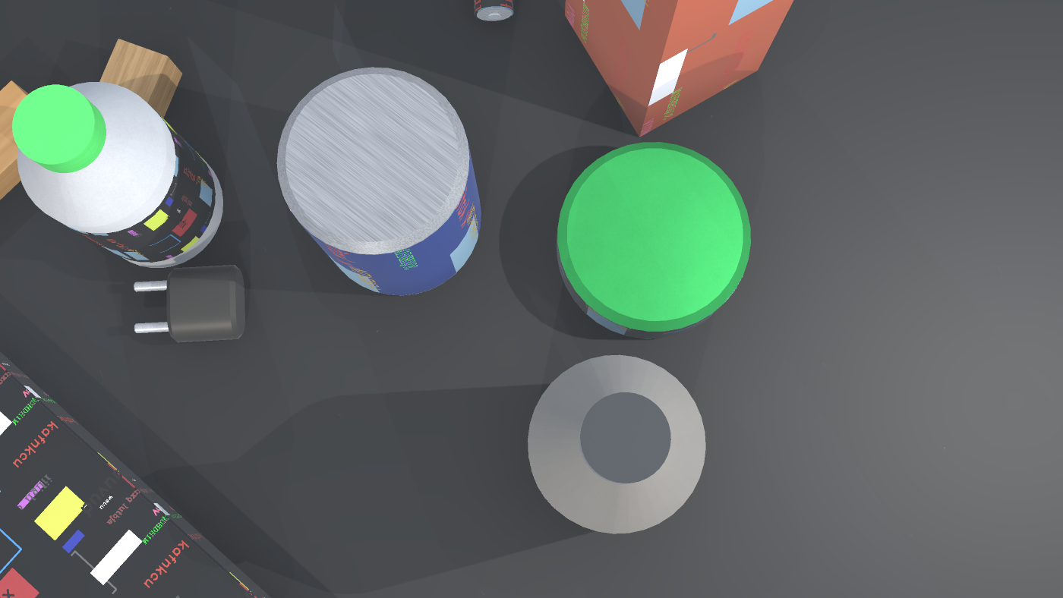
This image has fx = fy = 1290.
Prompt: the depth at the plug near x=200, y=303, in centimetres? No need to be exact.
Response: 57

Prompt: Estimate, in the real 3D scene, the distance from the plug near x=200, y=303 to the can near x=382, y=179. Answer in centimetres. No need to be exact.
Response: 13

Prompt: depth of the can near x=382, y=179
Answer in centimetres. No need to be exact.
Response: 49

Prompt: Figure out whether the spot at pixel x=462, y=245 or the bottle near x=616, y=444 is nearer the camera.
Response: bottle near x=616, y=444

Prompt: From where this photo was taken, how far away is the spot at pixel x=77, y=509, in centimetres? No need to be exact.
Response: 56

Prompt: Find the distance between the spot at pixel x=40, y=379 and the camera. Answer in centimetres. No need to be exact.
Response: 59

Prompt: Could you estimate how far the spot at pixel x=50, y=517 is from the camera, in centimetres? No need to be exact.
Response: 56

